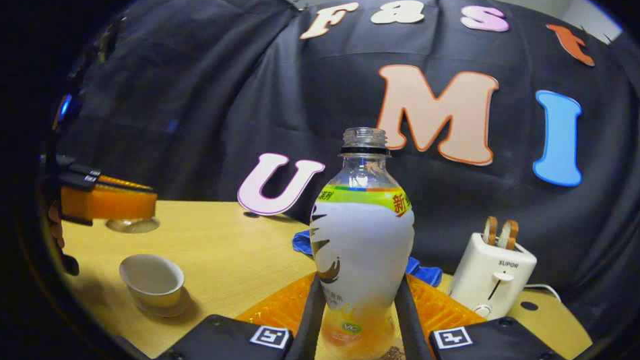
Comparing how far point (349, 280) and point (205, 230) are from the camera, the farther is point (205, 230).
From where the picture was taken, point (482, 311) is about 8.7 inches away.
The Euclidean distance from point (455, 65) to point (228, 243) measures 34.3 inches.
The actual distance between point (482, 311) and point (349, 280) is close to 13.5 inches.
The Euclidean distance from point (223, 274) to point (395, 30) measures 40.5 inches.
The difference in camera distance, point (395, 30) minus point (223, 274), is 11.3 inches.
